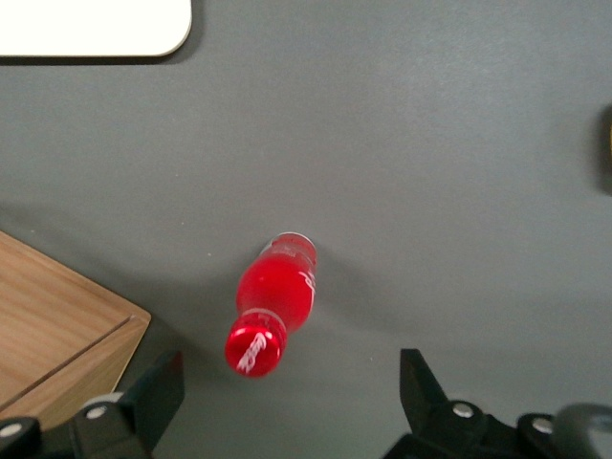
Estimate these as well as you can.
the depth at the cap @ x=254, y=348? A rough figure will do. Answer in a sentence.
The z-distance from the camera to the cap @ x=254, y=348 is 17 cm.
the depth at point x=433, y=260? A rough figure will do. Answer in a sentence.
The z-distance from the camera to point x=433, y=260 is 36 cm.
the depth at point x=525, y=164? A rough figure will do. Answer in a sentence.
The z-distance from the camera to point x=525, y=164 is 34 cm.
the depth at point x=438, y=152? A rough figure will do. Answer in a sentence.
The z-distance from the camera to point x=438, y=152 is 34 cm.
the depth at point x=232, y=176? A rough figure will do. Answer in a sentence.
The z-distance from the camera to point x=232, y=176 is 35 cm.
